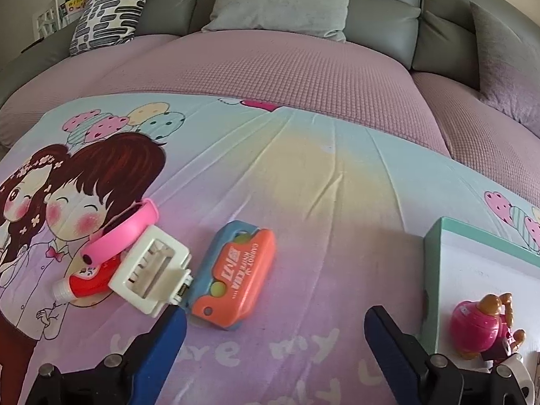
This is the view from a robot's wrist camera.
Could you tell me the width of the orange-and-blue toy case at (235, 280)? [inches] Looks like 1.6 in.
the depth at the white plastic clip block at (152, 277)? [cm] Around 14.8 cm.
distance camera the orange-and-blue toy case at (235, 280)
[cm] Around 15.0 cm.
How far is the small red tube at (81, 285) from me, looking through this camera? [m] I'd say 0.143 m.
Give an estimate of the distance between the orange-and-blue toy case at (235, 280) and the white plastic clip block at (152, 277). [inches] It comes to 2.1 in.
